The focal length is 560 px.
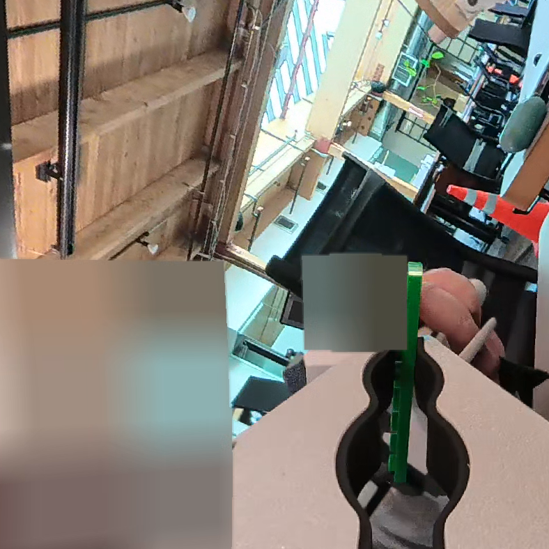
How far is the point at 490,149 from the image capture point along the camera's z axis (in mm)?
4294

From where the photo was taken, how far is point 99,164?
17.848 feet

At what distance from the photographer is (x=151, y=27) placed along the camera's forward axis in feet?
18.14

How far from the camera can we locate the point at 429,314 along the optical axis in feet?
0.79
